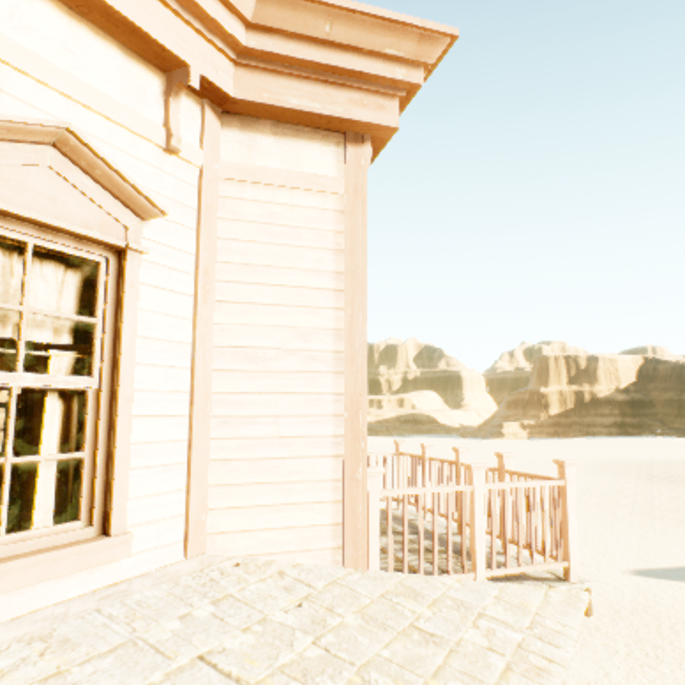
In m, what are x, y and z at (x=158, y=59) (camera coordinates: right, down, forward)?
(-1.18, -1.85, 3.78)

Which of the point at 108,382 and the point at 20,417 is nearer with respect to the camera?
the point at 108,382

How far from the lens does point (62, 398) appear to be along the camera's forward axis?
3461 mm

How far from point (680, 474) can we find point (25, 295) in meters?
49.4

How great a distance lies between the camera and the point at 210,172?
166 inches

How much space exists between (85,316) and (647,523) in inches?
1049

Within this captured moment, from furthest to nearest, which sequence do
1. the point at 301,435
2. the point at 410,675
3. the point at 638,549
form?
the point at 638,549
the point at 301,435
the point at 410,675

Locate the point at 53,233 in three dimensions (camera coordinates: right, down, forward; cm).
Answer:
(-155, -59, 322)

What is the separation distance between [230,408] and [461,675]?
7.40 ft

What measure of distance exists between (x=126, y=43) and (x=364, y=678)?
3.93 m

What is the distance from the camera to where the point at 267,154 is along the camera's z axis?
444cm

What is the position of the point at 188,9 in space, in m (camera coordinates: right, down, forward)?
(-0.99, -2.17, 3.77)

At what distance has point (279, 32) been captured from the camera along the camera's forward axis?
13.7 feet

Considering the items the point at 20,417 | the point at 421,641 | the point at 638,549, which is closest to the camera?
the point at 421,641

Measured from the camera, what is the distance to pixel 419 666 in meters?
3.11

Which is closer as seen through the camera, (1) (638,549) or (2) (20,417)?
(2) (20,417)

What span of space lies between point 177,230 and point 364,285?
1.44 metres

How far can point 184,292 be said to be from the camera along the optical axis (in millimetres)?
3975

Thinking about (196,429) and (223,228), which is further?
(223,228)

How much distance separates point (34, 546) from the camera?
304 centimetres

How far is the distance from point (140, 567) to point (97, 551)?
394mm

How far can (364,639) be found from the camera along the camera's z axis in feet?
10.7

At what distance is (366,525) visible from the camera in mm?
4272
